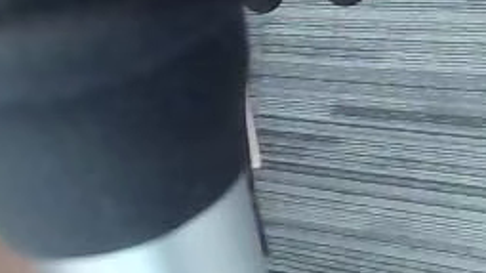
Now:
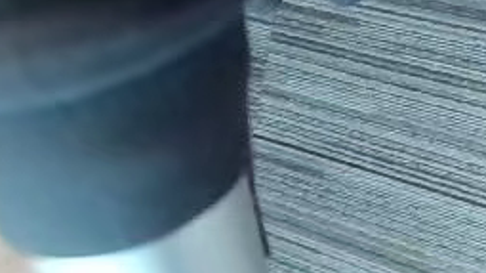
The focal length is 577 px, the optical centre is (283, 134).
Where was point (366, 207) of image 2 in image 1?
out of view
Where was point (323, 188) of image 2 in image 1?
out of view
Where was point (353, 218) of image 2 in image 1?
out of view
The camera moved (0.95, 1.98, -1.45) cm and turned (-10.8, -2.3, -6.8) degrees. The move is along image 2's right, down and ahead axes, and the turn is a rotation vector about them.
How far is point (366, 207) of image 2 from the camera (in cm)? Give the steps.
In image 1: out of view, so can't triangulate
Estimated depth: about 66.8 cm
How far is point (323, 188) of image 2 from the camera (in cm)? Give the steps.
In image 1: out of view, so can't triangulate
Estimated depth: about 68.5 cm
